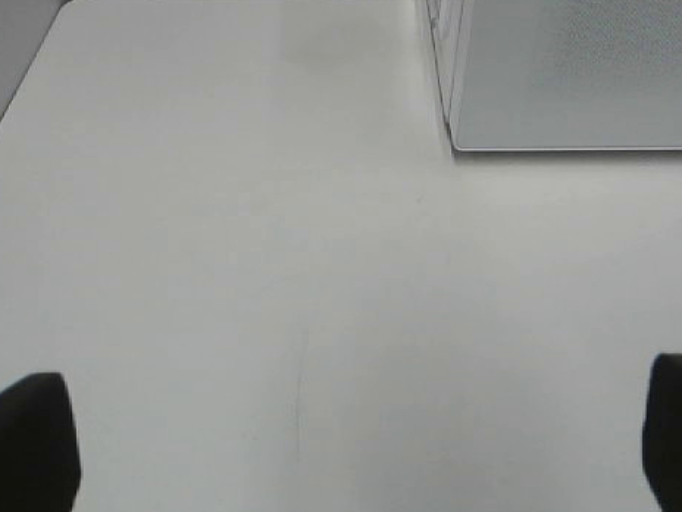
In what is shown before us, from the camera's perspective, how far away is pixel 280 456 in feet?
1.255

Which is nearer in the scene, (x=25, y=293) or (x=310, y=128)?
(x=25, y=293)

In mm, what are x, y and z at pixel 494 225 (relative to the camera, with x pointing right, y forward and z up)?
(103, 483, 20)

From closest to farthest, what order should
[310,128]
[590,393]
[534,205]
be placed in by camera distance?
1. [590,393]
2. [534,205]
3. [310,128]

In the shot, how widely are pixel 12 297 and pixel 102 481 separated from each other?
0.142 m

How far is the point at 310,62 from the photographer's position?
23.89 inches

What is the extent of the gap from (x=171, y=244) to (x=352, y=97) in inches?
7.68

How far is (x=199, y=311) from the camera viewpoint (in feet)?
1.456

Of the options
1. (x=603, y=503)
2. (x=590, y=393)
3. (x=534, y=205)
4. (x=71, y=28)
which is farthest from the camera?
(x=71, y=28)

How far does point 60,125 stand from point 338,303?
274mm

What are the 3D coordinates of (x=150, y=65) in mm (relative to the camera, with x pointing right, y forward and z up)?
(-160, 607, 160)

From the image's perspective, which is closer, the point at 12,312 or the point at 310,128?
the point at 12,312

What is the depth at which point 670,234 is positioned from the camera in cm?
47.5

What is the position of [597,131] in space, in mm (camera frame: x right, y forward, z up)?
(179, 501, 87)

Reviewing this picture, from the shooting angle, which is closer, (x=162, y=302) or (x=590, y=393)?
(x=590, y=393)

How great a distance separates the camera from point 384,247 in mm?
473

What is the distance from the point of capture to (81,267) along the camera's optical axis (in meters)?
0.468

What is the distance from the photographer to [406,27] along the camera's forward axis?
0.638 meters

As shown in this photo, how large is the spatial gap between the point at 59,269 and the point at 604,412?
13.27 inches

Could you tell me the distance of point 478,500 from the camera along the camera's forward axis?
1.198 feet

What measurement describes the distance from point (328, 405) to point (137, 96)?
0.317 metres

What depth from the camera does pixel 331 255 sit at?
470 mm

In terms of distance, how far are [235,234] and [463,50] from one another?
0.627ft
